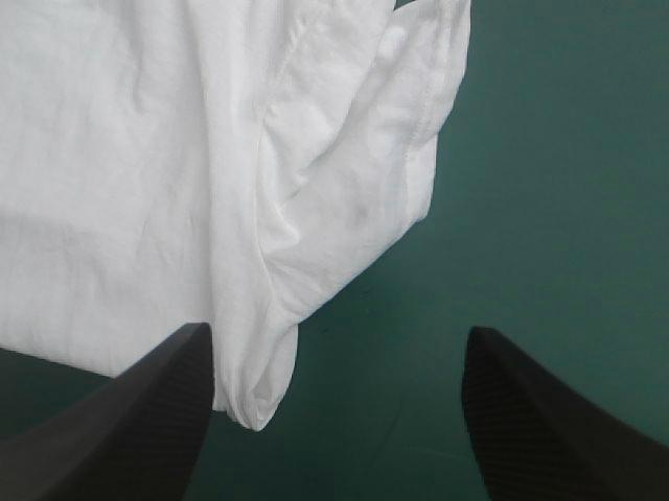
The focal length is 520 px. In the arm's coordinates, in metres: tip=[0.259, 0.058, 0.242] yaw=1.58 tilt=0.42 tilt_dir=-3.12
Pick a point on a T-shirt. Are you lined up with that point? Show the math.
T-shirt: pixel (212, 159)
Where the gripper would land: (335, 300)
Error right in the picture ≈ -0.064 m
Error up in the picture ≈ 0.074 m
Picture right, in the arm's axes = (cos(yaw), sin(yaw)) = (cos(1.58), sin(1.58)) = (-0.009, 1.000)
Picture up, in the arm's axes = (-sin(yaw), cos(yaw)) = (-1.000, -0.009)
Move = error right · picture right + error up · picture up = -0.064 · (-0.009, 1.000) + 0.074 · (-1.000, -0.009) = (-0.073, -0.065) m
Target = tip + move = (0.259, 0.058) + (-0.073, -0.065) = (0.186, -0.007) m
Length of the move = √((-0.073)² + (-0.065)²) = 0.098 m
Lined up (within 0.02 m)? 0.098 ≥ 0.02, so no
